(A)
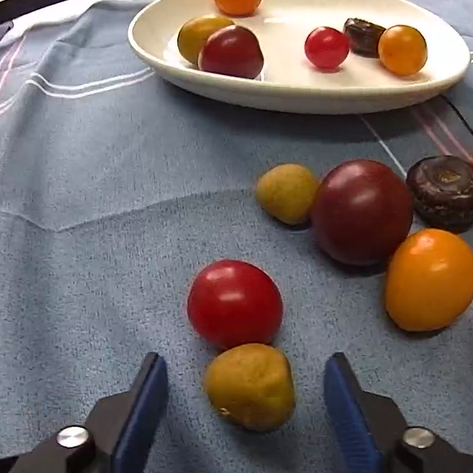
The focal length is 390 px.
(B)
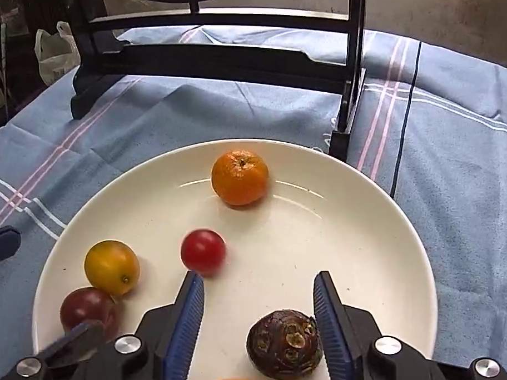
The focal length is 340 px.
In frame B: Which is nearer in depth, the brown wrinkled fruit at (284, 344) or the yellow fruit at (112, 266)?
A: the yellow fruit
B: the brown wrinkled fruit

B

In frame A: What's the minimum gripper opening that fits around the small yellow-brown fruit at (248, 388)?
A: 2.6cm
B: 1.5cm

A

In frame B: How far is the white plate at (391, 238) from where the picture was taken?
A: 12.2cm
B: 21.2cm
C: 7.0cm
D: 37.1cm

B

